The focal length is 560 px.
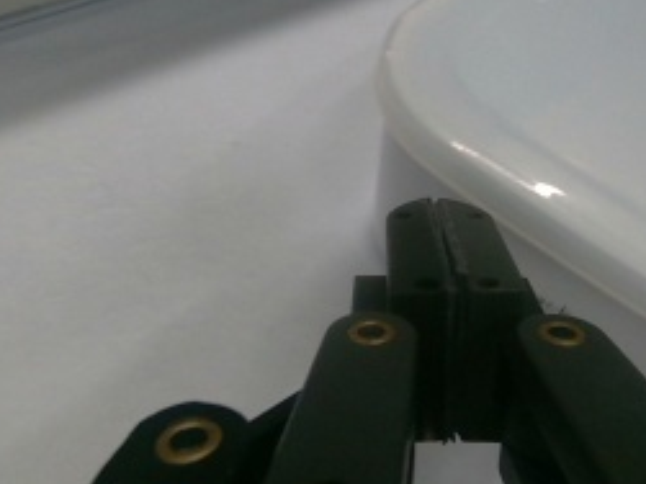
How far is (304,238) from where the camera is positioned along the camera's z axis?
6.43 inches

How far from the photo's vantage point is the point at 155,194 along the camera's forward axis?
0.559 feet

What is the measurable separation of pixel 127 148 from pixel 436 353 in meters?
0.130

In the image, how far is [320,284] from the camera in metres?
0.155

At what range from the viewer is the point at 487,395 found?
0.083 meters

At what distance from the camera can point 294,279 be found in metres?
0.156

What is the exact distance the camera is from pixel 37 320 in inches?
5.83

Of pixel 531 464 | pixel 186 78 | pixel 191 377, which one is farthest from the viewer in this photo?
pixel 186 78

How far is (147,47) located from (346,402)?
0.579 feet

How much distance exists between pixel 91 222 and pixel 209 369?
5.7 cm

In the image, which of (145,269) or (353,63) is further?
(353,63)

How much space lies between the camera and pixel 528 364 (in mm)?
70

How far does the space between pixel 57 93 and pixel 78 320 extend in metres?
0.083

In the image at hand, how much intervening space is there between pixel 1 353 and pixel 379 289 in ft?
0.326

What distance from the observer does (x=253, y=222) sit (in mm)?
166

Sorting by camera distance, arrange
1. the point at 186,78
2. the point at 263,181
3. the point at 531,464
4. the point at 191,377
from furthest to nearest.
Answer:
the point at 186,78, the point at 263,181, the point at 191,377, the point at 531,464

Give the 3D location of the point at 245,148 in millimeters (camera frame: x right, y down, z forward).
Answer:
(-23, -29, 182)

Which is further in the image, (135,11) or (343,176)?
(135,11)

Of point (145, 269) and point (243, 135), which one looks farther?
point (243, 135)

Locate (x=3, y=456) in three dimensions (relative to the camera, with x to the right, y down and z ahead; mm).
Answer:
(-69, 47, 130)

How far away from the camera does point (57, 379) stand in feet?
0.458

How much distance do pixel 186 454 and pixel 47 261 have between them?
0.113 meters

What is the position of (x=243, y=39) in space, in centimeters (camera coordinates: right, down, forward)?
(-2.8, -7.3, 21.0)
